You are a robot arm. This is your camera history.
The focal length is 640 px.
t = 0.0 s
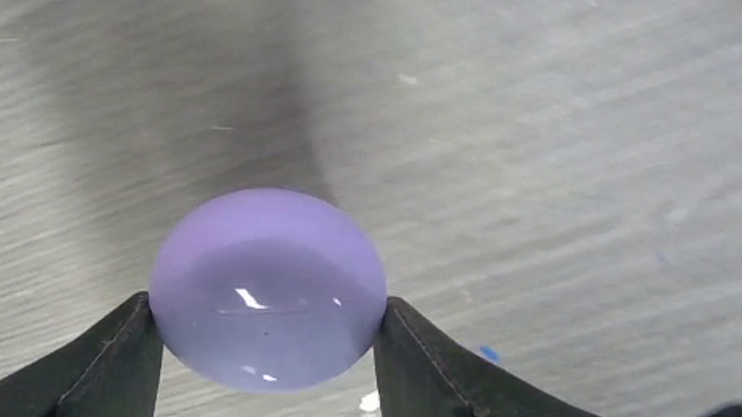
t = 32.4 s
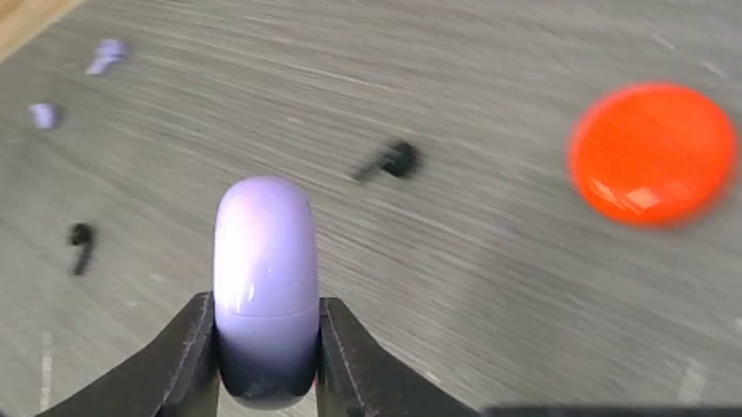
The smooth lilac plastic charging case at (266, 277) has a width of 0.8 inches.
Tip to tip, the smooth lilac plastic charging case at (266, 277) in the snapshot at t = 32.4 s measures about 1.8 inches.
